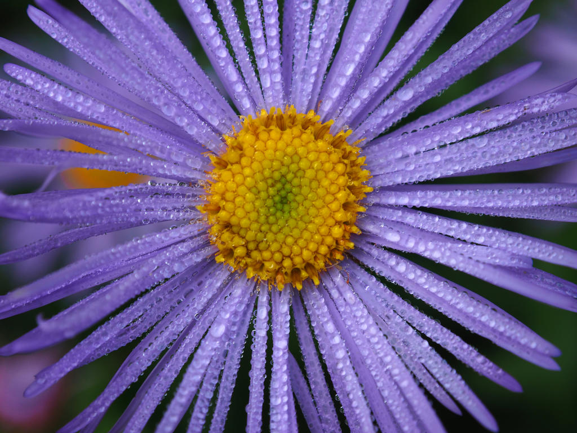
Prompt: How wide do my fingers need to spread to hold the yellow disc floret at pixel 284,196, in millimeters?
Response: Approx. 14 mm

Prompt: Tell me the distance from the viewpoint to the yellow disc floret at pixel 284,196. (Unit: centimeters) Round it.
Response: Approx. 7 cm

